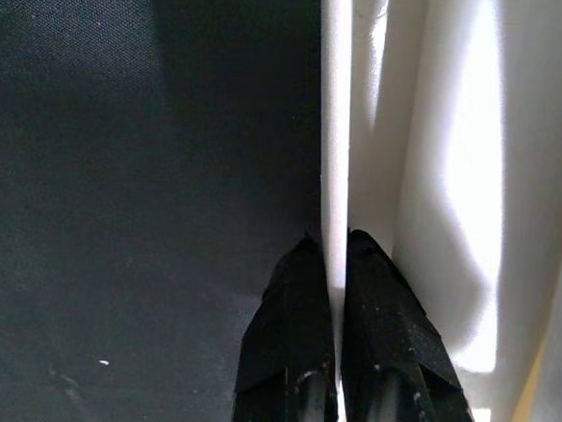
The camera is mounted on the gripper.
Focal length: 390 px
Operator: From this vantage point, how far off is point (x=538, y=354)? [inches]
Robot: Seen from the camera, point (x=538, y=354) lies at a depth of 3.2 inches.
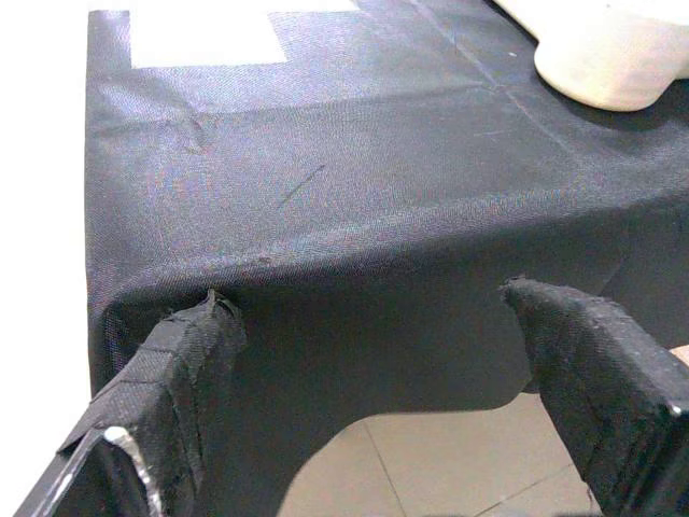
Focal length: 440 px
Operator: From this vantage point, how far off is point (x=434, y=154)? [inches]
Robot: Seen from the camera, point (x=434, y=154) lies at a depth of 6.6 inches.
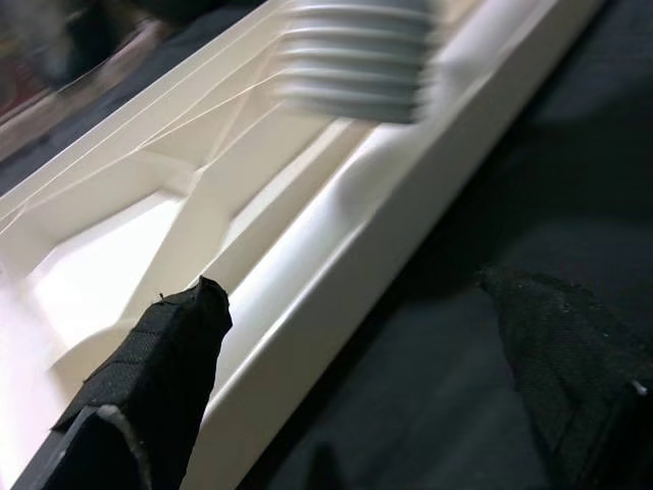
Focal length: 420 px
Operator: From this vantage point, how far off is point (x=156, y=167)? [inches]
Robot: Seen from the camera, point (x=156, y=167) lies at a depth of 12.1 inches.
